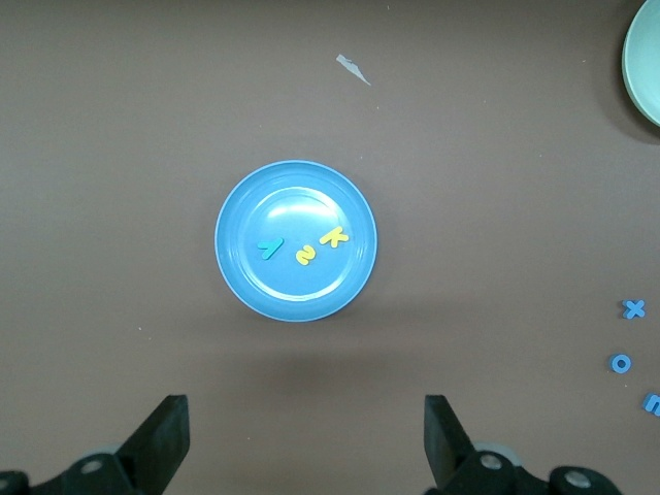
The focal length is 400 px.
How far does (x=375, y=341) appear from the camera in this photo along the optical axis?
51.8 cm

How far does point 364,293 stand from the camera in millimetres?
514

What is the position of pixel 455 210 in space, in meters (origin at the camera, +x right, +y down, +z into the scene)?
(0.156, -0.052, 0.511)

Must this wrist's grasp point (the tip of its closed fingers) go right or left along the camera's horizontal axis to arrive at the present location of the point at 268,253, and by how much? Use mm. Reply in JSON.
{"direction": "left", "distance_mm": 70}

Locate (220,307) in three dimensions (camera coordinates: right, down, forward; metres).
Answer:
(-0.145, 0.072, 0.513)

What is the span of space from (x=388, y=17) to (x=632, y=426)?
0.62m

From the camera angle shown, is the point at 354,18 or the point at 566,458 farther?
the point at 566,458

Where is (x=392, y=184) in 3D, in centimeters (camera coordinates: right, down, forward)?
(7.5, -8.6, 50.8)

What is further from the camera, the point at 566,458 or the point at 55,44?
the point at 566,458

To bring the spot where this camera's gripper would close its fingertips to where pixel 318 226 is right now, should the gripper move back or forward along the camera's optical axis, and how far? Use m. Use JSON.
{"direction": "forward", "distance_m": 0.338}

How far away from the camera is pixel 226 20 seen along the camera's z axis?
0.49m

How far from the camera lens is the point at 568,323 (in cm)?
52.0

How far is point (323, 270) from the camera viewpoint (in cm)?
50.4

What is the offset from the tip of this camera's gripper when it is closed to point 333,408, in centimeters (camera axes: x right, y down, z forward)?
(1.1, 14.3, 35.7)

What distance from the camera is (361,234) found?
0.50m

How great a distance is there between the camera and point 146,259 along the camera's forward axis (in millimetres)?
508

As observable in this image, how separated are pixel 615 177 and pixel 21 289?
0.78 metres

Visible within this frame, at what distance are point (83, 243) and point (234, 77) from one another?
0.937 feet

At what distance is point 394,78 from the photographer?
50.1 centimetres

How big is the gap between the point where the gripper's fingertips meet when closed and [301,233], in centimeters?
35.0

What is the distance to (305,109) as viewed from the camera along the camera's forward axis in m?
0.50

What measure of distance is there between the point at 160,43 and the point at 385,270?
1.316 feet

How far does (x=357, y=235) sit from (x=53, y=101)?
0.42 metres

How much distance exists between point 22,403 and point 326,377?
0.40 meters
